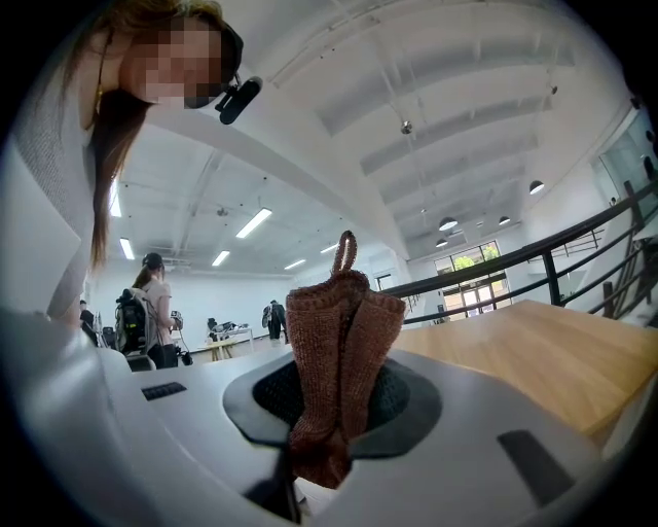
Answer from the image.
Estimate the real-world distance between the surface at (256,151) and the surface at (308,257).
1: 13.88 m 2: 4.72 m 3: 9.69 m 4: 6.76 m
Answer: 4
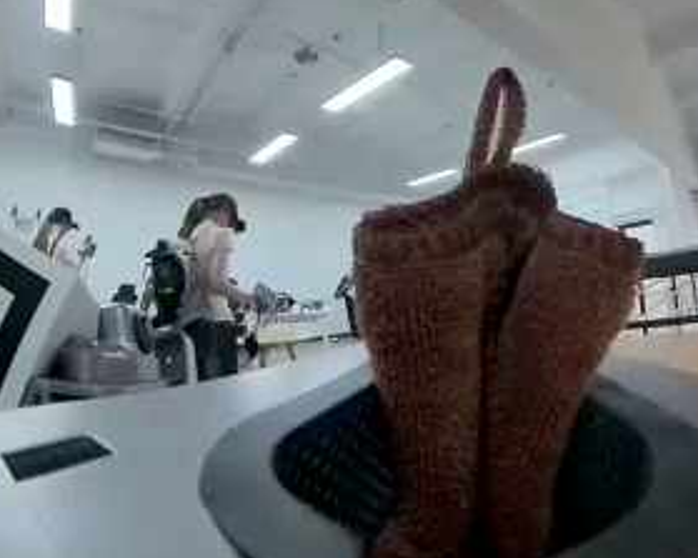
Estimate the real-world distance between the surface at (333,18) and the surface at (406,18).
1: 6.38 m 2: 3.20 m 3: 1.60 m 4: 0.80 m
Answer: 4
